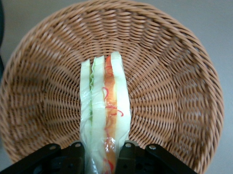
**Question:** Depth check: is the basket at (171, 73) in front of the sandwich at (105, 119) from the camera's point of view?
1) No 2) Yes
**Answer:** 1

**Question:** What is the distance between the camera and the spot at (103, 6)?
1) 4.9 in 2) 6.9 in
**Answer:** 2

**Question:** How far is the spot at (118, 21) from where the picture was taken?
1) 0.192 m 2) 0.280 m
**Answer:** 1

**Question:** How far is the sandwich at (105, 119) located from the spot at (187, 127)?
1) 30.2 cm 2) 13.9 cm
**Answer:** 2

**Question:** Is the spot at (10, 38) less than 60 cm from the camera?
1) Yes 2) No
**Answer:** 1

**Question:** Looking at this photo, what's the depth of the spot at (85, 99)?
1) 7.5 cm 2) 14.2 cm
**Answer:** 2

